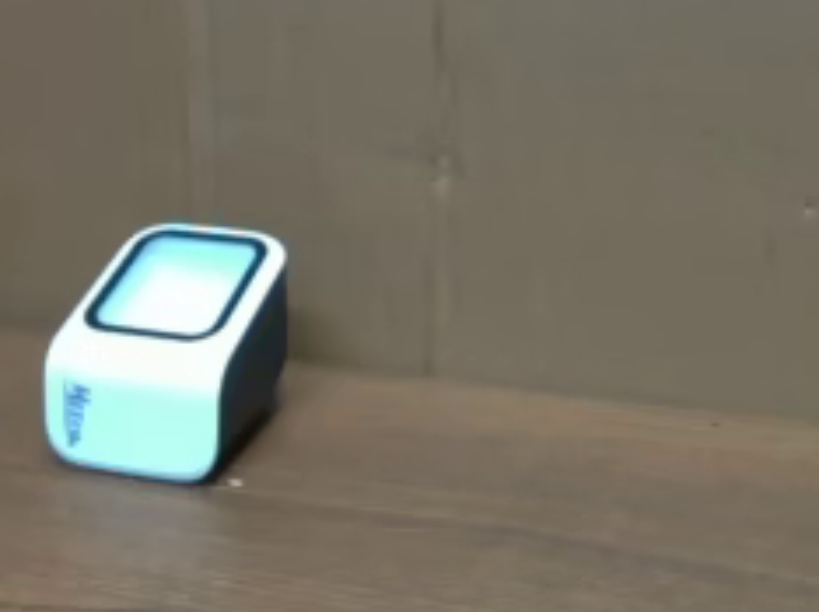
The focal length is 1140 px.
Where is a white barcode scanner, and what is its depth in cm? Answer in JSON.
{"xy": [169, 347], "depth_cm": 52.2}
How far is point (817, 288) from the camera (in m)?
0.586
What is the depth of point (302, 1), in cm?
59.3
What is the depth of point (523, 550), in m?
0.488
